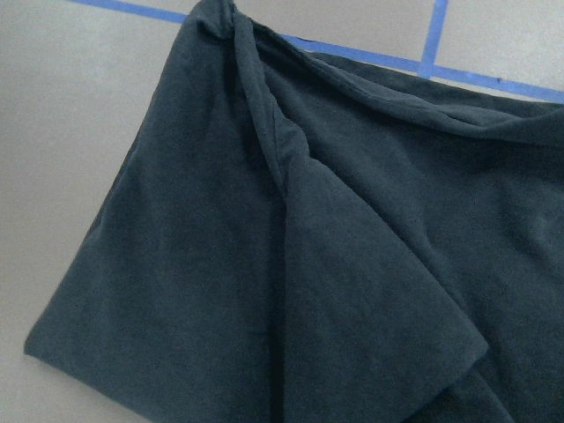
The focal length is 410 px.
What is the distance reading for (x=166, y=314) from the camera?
0.814ft

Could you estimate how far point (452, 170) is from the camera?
10.46 inches

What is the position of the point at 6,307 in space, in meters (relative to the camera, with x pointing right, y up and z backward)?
(-0.181, -0.064, -0.266)

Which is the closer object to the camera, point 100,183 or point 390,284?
point 390,284

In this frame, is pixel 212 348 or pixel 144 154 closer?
pixel 212 348

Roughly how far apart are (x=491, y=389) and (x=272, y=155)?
17.9cm

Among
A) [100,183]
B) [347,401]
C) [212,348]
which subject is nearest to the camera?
[347,401]

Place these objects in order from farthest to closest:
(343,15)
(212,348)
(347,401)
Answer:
(343,15) → (212,348) → (347,401)

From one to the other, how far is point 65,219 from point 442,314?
9.93 inches

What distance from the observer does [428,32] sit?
314 mm

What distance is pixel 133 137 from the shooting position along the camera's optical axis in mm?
300

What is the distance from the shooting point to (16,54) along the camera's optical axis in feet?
1.09

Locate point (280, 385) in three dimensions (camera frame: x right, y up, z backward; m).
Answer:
(-0.001, -0.099, -0.230)

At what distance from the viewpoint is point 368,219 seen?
0.24 m

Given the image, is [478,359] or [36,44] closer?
[478,359]

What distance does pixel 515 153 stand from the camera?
26.4cm

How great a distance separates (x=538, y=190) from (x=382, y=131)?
10.6 cm

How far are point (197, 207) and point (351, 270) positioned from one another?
104mm

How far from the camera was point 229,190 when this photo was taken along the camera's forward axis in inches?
10.37

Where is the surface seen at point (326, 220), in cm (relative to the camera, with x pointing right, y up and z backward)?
(2.5, -0.6, -23.7)

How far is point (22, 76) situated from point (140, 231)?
0.18m

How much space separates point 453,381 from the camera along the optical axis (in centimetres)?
21.6

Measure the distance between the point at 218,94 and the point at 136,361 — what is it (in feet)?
0.59
